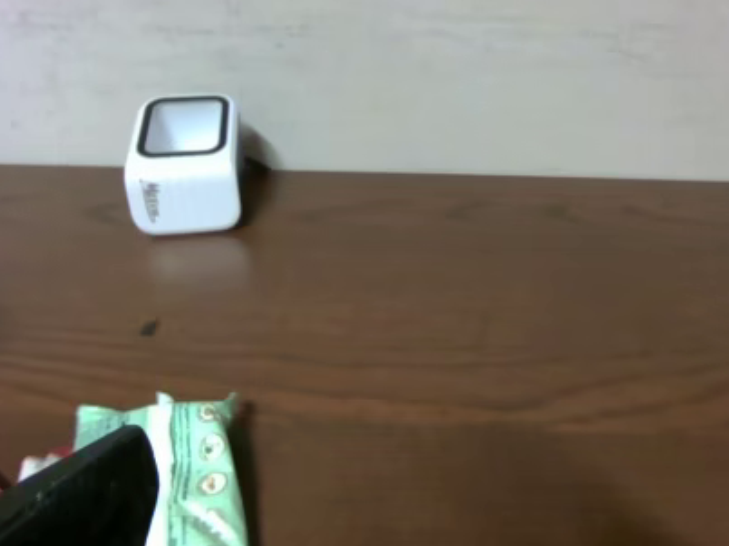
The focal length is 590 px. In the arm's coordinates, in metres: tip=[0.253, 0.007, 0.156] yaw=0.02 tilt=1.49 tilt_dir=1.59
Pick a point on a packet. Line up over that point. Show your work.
Packet: pixel (198, 534)
Spot straight below the gripper: below the image
Gap right in the image: about -0.098 m
Gap up in the image: about 0.085 m
Image right, in the arm's axes = (cos(yaw), sin(yaw)) = (cos(0.02), sin(0.02)) = (1.000, 0.020)
Image up, in the arm's axes = (-sin(yaw), cos(yaw)) = (-0.020, 1.000)
Move = gap right * image right + gap up * image up = -0.098 * (1.000, 0.020) + 0.085 * (-0.020, 1.000) = (-0.100, 0.083) m
Goal = tip + move = (0.253, 0.007) + (-0.100, 0.083) = (0.153, 0.090) m
Length of the move = sqrt((-0.100)^2 + 0.083^2) = 0.130 m
Already lined up (within 0.02 m)? 0.130 >= 0.02, so no
